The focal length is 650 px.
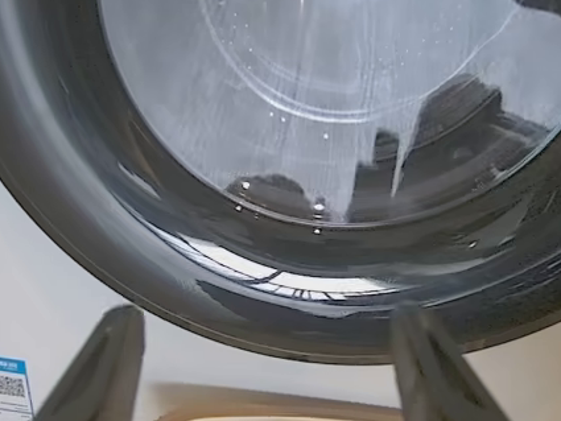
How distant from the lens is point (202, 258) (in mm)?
457

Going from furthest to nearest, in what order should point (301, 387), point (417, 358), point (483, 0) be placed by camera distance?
point (301, 387)
point (483, 0)
point (417, 358)

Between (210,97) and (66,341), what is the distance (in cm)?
25.5

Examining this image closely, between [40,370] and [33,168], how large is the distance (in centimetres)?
22.9

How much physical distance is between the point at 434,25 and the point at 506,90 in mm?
59

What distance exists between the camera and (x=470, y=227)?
429 mm

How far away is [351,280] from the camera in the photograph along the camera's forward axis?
0.45m

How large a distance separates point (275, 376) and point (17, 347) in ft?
0.74

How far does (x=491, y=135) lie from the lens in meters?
0.41

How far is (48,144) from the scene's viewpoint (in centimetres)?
41.6

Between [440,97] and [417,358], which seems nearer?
[417,358]

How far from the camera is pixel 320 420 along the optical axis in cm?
55.1

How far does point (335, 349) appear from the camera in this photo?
0.47m

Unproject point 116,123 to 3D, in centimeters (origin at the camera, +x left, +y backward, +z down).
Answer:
(10.9, -42.7, -5.7)

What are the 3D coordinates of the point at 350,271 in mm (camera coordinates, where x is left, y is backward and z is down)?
(-49, -454, 44)

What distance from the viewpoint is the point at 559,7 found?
1.205ft

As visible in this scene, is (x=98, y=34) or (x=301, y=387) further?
(x=301, y=387)

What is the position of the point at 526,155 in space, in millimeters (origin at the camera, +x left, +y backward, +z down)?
(-153, -406, -34)

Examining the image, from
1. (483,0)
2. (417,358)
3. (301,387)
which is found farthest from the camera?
(301,387)

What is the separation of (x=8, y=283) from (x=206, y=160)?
0.655ft

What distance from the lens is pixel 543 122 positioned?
0.40 m

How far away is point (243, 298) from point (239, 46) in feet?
0.57

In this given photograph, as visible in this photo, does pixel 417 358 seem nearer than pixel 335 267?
Yes
